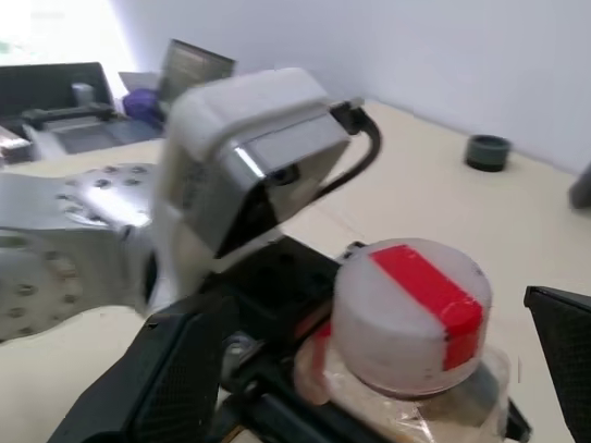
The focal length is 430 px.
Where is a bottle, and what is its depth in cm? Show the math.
Position in the image: (403, 359)
Edges: (377, 430), (487, 281)
Size in the image = √((487 - 377)² + (430 - 281)²) = 185 px
Real size ≈ 4.6 cm
Depth = focal length · real size / size in the image = 430 · 4.6 / 185 = 10.7 cm
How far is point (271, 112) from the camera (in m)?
0.109
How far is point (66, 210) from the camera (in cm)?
17.6
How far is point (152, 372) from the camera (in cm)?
6.4
